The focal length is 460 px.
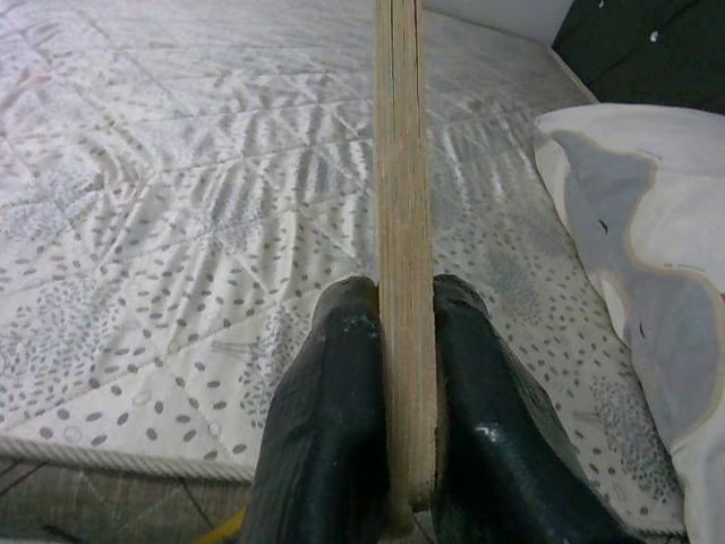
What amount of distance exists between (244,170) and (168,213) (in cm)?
11.0

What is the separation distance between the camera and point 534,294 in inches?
19.46

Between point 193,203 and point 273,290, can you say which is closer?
point 273,290

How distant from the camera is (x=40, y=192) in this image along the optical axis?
40.4 centimetres

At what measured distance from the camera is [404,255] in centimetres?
7.0

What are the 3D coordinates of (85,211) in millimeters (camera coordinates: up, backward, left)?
(52, -401, 243)

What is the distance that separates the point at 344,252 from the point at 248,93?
0.324 m

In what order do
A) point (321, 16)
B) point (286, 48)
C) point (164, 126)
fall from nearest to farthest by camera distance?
point (164, 126)
point (286, 48)
point (321, 16)

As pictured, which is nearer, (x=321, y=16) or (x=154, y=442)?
(x=154, y=442)

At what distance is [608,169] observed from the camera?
564 millimetres

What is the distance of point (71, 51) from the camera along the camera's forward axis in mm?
593

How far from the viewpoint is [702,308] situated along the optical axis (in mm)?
395

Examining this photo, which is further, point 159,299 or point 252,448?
point 159,299

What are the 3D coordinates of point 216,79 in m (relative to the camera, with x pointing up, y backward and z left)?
(0.266, -0.640, 0.206)

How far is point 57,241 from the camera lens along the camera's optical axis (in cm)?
36.8

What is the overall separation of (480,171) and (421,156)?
62.2 cm

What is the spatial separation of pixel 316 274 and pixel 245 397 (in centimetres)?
13.8

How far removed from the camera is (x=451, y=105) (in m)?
0.809

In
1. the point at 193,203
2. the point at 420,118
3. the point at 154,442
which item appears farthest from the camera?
the point at 193,203

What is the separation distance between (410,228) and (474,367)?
0.076 ft

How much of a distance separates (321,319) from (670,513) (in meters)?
0.402

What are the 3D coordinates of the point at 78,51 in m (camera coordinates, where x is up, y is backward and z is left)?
(0.284, -0.597, 0.371)

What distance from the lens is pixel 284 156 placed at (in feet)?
1.791
